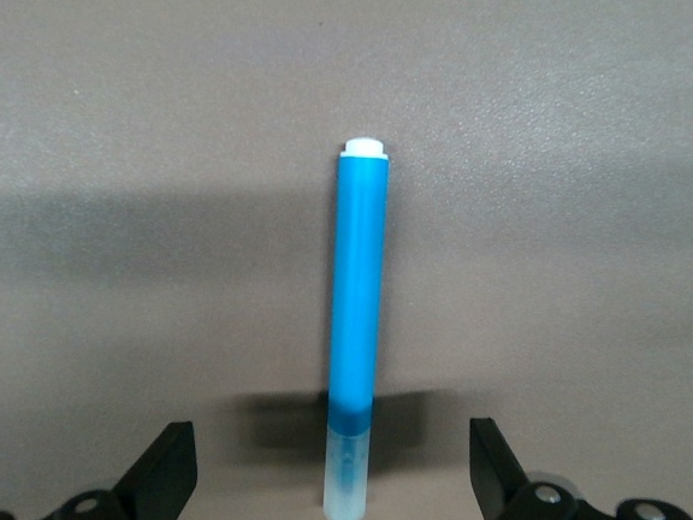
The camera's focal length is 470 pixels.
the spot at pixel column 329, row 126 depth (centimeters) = 15
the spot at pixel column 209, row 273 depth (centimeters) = 16
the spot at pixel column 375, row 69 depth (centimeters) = 15
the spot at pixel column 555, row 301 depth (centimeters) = 16
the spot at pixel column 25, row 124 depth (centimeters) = 15
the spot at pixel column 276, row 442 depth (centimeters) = 17
